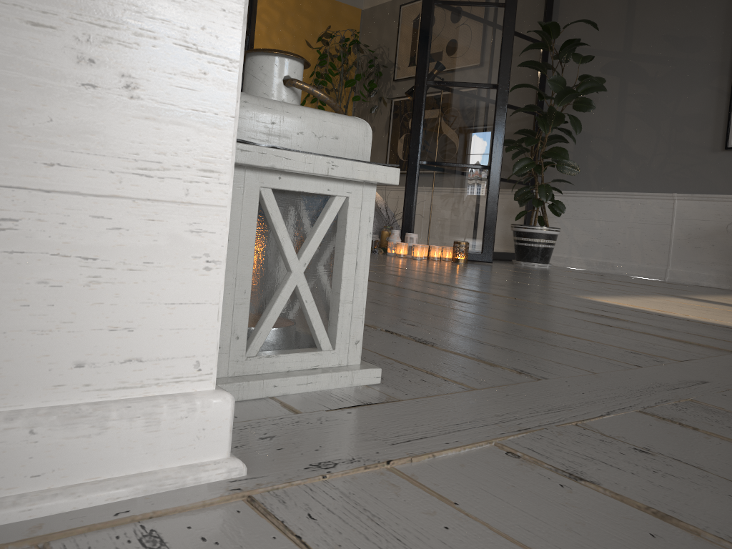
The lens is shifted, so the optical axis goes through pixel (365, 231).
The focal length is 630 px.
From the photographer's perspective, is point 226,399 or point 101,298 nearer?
point 101,298

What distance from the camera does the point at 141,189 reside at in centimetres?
52

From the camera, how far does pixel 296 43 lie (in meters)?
6.80

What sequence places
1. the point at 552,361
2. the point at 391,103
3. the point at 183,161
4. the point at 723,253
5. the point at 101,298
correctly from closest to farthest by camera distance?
the point at 101,298 < the point at 183,161 < the point at 552,361 < the point at 723,253 < the point at 391,103

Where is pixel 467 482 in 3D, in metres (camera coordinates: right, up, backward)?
(0.10, -0.24, -0.61)

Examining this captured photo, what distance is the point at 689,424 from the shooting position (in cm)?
88

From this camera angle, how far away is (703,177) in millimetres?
4177

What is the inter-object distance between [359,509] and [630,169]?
4.53 meters

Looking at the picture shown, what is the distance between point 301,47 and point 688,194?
4.24m

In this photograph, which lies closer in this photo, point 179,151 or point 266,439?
point 179,151

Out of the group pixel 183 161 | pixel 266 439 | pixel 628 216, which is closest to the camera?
pixel 183 161

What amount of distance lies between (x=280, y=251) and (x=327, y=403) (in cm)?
21

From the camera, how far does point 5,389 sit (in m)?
0.47

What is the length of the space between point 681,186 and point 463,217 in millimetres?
1483

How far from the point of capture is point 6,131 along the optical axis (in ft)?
1.51

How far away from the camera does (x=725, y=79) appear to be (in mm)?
4098

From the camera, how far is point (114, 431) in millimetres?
509

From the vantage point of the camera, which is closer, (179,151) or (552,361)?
(179,151)

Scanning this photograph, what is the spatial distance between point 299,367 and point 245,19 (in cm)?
49

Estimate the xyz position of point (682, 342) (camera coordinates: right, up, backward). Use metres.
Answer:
(0.82, -0.29, -1.64)

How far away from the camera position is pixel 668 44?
4414 millimetres

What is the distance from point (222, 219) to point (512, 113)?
439 centimetres

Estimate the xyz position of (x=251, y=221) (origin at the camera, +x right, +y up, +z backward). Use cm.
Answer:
(-15, 1, -81)
